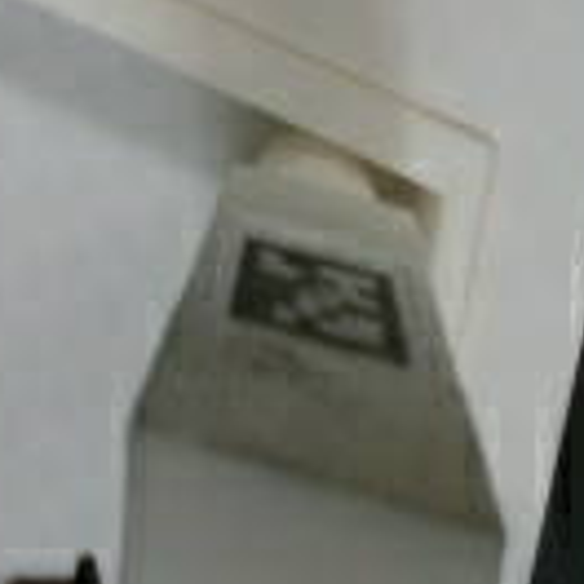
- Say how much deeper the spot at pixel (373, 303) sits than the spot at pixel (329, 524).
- approximately 29 millimeters
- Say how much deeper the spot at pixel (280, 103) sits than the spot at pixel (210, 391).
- approximately 52 millimeters
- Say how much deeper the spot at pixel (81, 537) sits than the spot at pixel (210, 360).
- approximately 91 millimeters
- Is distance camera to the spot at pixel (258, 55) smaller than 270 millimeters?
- yes
